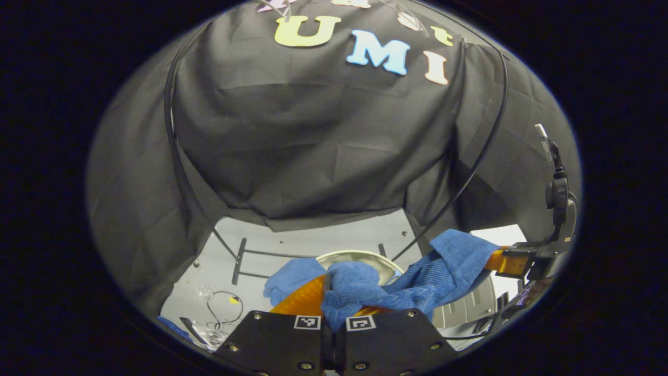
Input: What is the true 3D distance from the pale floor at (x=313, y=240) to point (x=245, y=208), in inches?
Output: Roughly 22.0 inches in a straight line.
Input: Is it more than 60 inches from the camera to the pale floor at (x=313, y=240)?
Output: No.
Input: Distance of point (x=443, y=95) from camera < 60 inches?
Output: Yes.
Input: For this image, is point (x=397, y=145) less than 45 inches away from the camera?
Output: Yes.
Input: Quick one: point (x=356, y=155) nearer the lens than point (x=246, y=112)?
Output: No.
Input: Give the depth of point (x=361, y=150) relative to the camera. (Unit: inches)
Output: Its depth is about 34.5 inches.
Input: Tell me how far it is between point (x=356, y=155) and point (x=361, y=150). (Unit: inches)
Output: Just about 1.8 inches.
